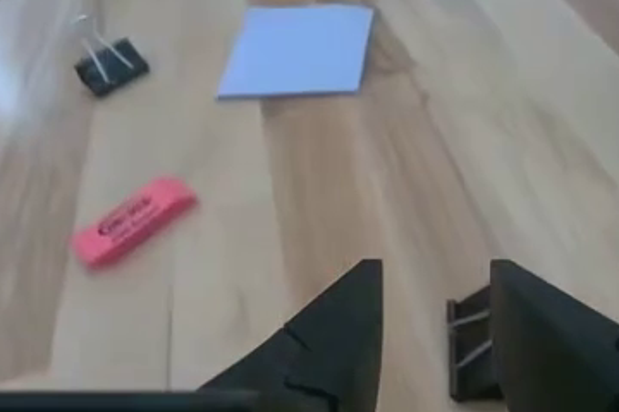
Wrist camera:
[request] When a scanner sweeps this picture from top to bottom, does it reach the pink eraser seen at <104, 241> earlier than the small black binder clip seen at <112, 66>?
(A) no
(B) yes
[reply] A
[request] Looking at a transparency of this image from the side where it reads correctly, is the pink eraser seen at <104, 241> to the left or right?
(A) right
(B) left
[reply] B
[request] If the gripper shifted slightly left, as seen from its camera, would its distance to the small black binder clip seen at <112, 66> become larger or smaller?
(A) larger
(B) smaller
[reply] B
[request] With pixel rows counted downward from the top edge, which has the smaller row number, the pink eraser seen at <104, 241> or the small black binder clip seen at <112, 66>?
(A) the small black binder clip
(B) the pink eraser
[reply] A
